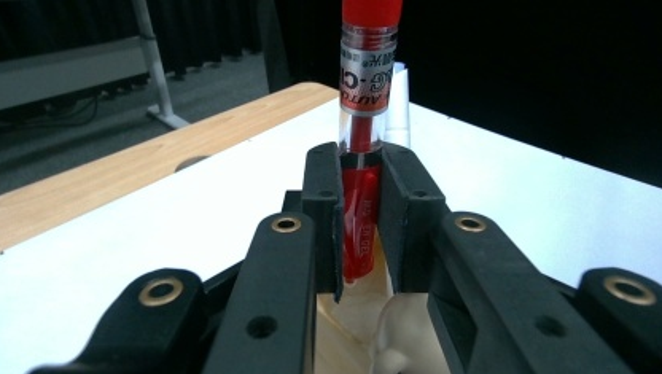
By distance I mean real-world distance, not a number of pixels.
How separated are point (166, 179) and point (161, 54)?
2.075 metres

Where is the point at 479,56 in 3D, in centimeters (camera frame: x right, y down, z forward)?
(33.8, -29.7, 78.2)

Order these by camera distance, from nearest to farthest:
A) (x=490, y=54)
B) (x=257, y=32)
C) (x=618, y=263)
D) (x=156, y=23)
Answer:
(x=618, y=263) < (x=490, y=54) < (x=156, y=23) < (x=257, y=32)

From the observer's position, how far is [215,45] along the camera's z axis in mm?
2268

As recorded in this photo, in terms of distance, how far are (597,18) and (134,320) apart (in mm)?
794

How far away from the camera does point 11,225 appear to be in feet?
0.858

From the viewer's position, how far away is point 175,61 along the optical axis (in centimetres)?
210.3

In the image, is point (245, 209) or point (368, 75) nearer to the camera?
point (368, 75)

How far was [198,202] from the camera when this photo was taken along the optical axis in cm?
26.9

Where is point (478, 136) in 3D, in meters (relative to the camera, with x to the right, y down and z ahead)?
(0.162, -0.056, 0.379)

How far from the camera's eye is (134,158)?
13.45 inches

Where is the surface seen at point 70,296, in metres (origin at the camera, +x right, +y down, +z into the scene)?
(-0.150, 0.063, 0.198)

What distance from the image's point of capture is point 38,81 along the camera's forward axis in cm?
129.3

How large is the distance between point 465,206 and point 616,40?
0.546 meters

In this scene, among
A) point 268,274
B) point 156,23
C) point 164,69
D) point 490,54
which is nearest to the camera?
point 268,274

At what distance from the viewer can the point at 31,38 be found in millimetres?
1496

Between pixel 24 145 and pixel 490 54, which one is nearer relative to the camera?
pixel 490 54

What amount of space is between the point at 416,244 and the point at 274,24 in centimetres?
138.1

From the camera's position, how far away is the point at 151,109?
175.1 centimetres

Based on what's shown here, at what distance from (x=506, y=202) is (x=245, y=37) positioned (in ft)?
8.211

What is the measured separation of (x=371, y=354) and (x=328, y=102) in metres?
0.405

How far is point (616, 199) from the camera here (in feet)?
0.974

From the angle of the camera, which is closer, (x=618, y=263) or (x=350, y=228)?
(x=350, y=228)
